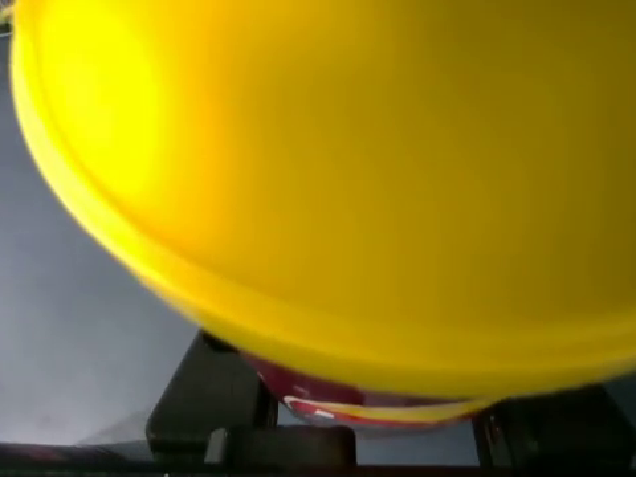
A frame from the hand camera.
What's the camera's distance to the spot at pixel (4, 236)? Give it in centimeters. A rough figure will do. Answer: Seen from the camera, the spot at pixel (4, 236) lies at a depth of 26 cm.
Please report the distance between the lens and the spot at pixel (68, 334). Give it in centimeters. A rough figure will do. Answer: The depth of the spot at pixel (68, 334) is 23 cm.
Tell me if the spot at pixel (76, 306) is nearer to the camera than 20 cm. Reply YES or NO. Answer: NO.
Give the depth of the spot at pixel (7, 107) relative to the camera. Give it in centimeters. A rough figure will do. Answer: The spot at pixel (7, 107) sits 32 cm from the camera.
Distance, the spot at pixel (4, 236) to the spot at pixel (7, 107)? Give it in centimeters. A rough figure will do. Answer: The spot at pixel (4, 236) and the spot at pixel (7, 107) sit about 12 cm from each other.
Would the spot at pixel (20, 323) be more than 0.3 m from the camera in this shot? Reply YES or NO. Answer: NO.
